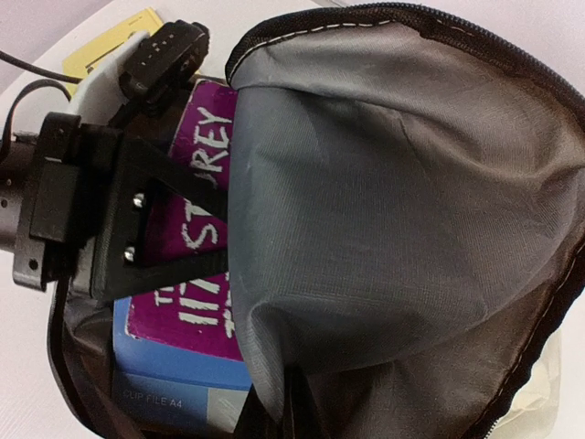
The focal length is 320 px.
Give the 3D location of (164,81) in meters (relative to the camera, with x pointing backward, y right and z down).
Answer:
(-0.141, -0.062, -0.070)

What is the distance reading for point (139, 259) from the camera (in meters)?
0.122

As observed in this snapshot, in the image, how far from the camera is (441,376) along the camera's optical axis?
0.590 ft

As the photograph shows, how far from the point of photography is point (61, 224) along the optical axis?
8.9 centimetres

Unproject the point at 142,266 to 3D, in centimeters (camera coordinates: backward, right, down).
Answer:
(-12.0, -5.9, 1.9)

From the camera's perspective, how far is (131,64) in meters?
0.128

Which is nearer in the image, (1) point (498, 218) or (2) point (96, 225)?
(2) point (96, 225)

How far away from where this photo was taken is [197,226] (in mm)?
138

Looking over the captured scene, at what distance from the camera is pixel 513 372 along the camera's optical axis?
181mm

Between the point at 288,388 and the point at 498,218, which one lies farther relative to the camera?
the point at 498,218

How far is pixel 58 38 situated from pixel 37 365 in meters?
0.476

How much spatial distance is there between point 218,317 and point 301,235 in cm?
5.5

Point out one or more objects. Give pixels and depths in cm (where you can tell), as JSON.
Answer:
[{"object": "book", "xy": [196, 238], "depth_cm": 13.7}, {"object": "blue clip file", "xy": [174, 375]}]

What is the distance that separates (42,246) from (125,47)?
10.3 cm

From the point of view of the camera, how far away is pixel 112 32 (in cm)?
33.5

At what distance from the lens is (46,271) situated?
3.44 inches

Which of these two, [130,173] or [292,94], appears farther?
[292,94]

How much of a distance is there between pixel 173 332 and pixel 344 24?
150 mm
